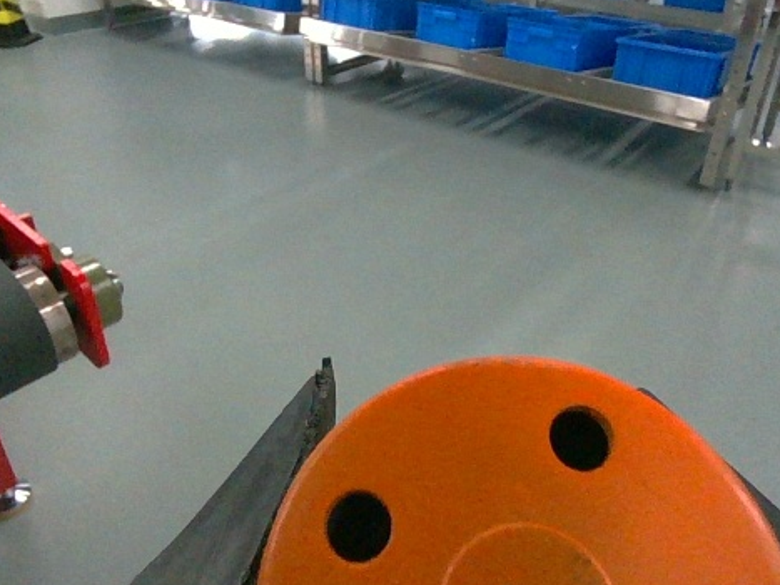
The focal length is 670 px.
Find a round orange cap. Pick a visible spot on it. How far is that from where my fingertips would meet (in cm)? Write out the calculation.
Where the fingertips would meet: pixel (454, 398), depth ≈ 10.1 cm
Round orange cap: pixel (533, 515), depth ≈ 6.8 cm
Forward = object depth − fingertip depth = 6.8 − 10.1 = -3.3 cm
Right of the fingertips ≈ 0.5 cm
Down from the fingertips ≈ 0.5 cm
Total distance = √(forward² + right² + down²) = √((-3.3)² + 0.5² + 0.5²) = 3.4 cm
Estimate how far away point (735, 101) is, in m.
2.308
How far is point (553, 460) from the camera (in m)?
0.069
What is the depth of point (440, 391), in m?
0.070
